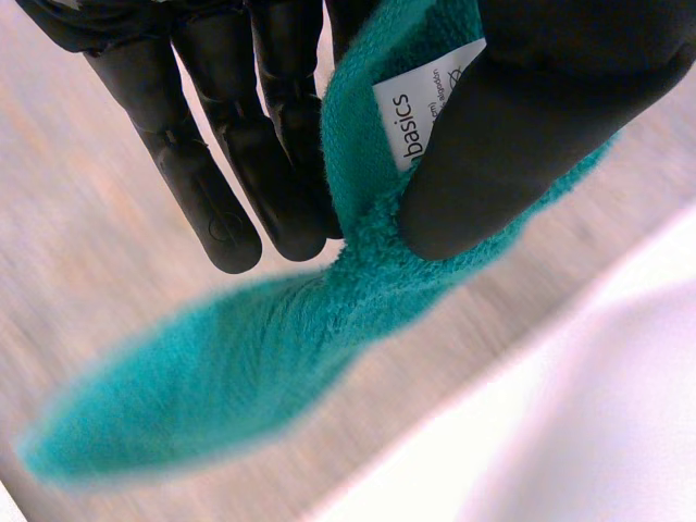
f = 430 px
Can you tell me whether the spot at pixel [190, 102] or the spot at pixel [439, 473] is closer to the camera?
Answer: The spot at pixel [439, 473]
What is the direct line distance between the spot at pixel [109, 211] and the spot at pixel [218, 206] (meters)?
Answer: ~0.478 meters
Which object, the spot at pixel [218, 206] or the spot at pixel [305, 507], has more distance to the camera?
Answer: The spot at pixel [305, 507]
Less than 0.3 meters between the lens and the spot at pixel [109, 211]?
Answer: Nope
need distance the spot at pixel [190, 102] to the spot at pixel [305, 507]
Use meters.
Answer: ~0.534 meters
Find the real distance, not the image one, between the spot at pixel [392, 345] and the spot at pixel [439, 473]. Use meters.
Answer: ~0.177 meters
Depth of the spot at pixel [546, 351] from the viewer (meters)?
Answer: ~0.522 meters
